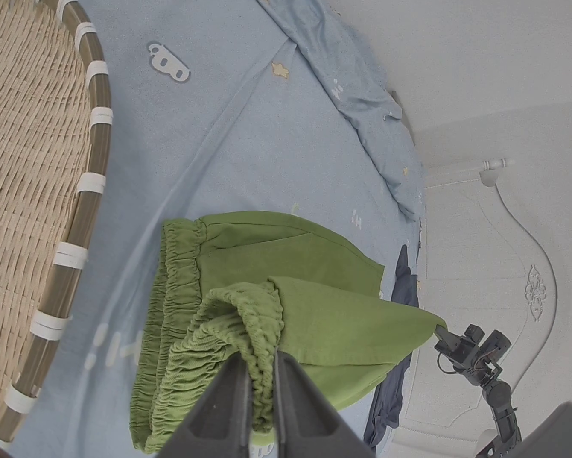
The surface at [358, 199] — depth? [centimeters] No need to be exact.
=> 46 centimeters.
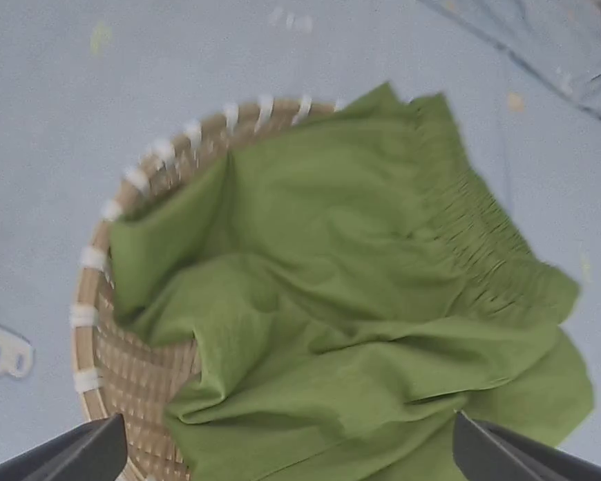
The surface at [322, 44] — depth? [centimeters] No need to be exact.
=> 37 centimeters.
